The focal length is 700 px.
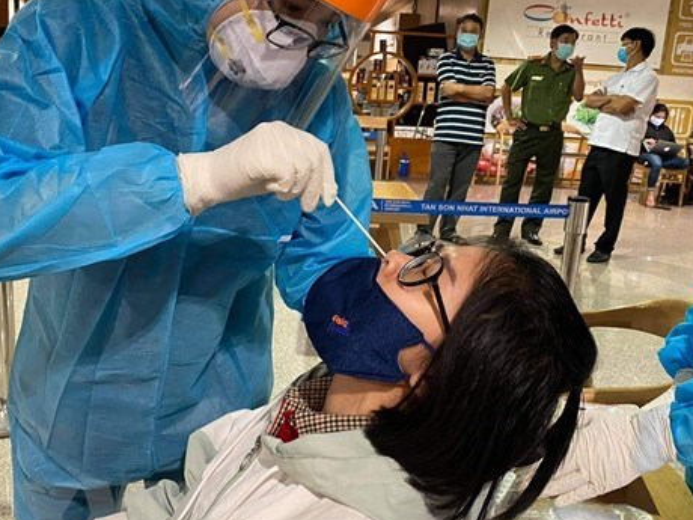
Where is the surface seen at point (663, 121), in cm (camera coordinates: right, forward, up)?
(350, 778, 153)

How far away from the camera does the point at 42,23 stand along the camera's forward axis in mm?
844

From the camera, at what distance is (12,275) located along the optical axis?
77cm

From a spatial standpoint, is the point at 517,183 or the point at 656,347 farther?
the point at 517,183

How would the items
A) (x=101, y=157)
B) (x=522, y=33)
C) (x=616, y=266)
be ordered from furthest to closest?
(x=522, y=33) > (x=616, y=266) > (x=101, y=157)

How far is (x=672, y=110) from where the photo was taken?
9.06 metres

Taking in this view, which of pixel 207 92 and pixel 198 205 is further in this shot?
pixel 207 92

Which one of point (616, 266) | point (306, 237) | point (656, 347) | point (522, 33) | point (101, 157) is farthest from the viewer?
point (522, 33)

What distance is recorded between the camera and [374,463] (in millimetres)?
792

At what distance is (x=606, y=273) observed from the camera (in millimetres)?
4490

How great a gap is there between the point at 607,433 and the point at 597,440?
2 cm

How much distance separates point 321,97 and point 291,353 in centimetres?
202

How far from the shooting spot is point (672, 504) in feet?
3.96

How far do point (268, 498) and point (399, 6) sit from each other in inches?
530

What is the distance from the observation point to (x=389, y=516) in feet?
2.49

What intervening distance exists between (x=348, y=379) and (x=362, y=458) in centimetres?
12

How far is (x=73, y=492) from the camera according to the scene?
1061mm

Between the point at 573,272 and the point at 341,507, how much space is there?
1.84m

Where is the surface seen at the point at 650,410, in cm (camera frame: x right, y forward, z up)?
(44, 103, -22)

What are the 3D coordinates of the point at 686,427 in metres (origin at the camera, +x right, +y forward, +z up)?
(0.46, 0.96, -0.22)

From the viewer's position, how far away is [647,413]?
1.03 metres

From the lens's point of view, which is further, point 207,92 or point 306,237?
point 306,237

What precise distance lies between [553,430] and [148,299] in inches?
21.0
